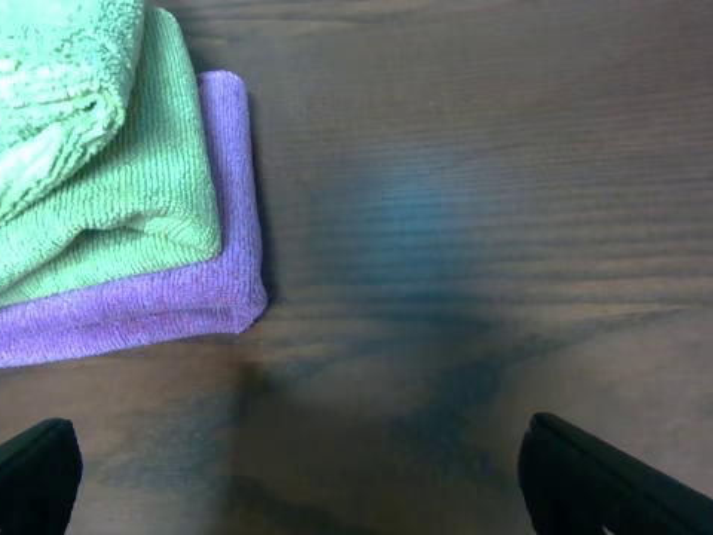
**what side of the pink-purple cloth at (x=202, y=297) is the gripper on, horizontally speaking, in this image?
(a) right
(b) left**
a

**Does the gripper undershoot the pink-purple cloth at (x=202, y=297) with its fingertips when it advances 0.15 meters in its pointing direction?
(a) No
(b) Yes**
a

